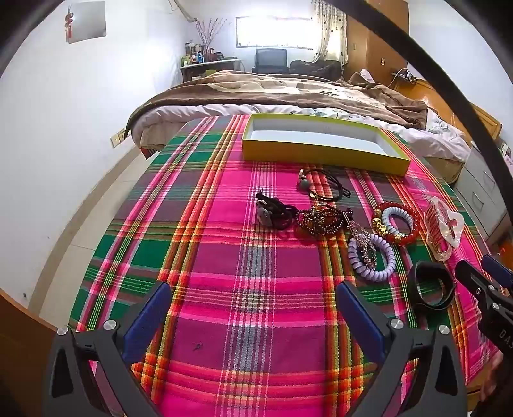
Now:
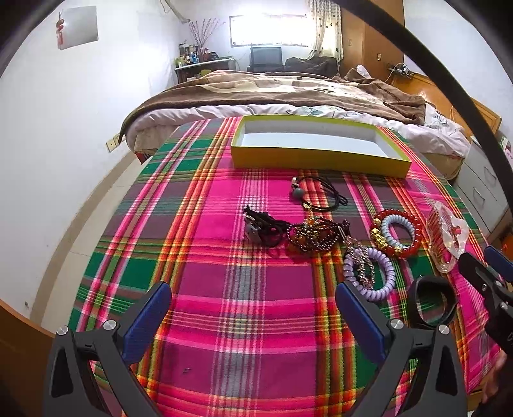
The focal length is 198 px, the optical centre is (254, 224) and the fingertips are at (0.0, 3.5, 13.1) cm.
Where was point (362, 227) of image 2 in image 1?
[364, 216]
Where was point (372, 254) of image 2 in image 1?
[373, 240]
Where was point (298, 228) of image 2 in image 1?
[306, 214]
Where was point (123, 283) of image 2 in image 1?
[135, 262]
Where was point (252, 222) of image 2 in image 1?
[263, 206]
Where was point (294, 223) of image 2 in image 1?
[302, 210]
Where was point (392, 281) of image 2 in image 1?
[393, 264]
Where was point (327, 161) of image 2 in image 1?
[331, 157]
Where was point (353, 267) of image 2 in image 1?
[357, 249]
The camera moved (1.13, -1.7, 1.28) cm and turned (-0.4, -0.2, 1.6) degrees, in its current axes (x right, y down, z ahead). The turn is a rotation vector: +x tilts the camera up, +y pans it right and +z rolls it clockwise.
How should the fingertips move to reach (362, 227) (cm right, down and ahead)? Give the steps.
Same point in image 1: (364, 216)
Lens distortion: too large to triangulate
Depth ~ 18.9 cm
Right of the camera ~ 11.5 cm
Down from the camera ~ 0.3 cm
Offset = (right, down, depth) - fingertips = (11.5, 0.3, 18.9) - (0.0, 3.5, 13.1) = (11.5, -3.2, 5.8) cm
Would closing now pinch that exact spot? no
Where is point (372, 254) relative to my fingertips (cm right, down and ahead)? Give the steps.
Same point in image 1: (373, 240)
Lens distortion: too large to triangulate
Depth ~ 15.6 cm
Right of the camera ~ 10.8 cm
Down from the camera ~ 2.8 cm
Offset = (right, down, depth) - fingertips = (10.8, 2.8, 15.6) - (0.0, 3.5, 13.1) = (10.8, -0.7, 2.5) cm
Would closing now pinch that exact spot? no
